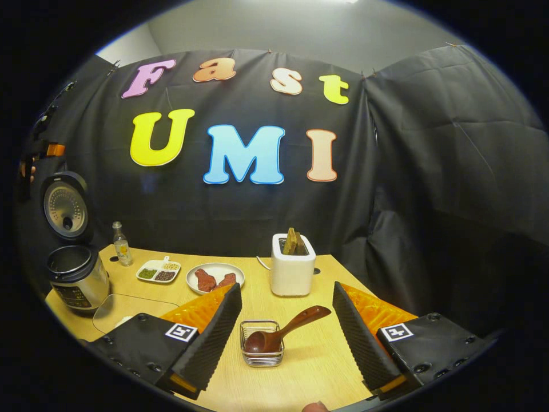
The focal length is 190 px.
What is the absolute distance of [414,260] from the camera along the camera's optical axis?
2.007ft

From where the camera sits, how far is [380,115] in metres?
0.827

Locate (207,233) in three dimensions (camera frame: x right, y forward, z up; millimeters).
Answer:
(-310, 806, -140)

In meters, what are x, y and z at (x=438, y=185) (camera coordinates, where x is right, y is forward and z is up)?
(0.655, 0.513, 0.102)

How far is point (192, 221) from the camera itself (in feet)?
2.579

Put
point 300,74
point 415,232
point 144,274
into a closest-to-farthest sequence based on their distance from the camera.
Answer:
point 144,274 → point 415,232 → point 300,74

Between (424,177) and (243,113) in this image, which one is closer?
(424,177)

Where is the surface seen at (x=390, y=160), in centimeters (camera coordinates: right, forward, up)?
(59.5, 79.2, 27.4)

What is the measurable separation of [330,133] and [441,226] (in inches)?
28.68

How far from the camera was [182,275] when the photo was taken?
1.826 ft

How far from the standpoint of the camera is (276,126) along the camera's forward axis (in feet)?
2.657

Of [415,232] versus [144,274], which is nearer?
[144,274]

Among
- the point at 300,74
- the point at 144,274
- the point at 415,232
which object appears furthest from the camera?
the point at 300,74

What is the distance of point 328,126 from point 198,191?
74.2cm

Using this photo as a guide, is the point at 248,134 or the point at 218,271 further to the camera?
the point at 248,134

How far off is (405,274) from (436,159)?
60.2cm

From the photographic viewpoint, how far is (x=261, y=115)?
79.2 centimetres

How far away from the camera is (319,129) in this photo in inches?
33.39

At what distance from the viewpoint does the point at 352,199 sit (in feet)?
2.883

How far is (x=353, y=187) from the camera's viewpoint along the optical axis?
879 millimetres

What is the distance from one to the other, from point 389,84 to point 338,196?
0.898m

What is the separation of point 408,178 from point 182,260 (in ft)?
3.574
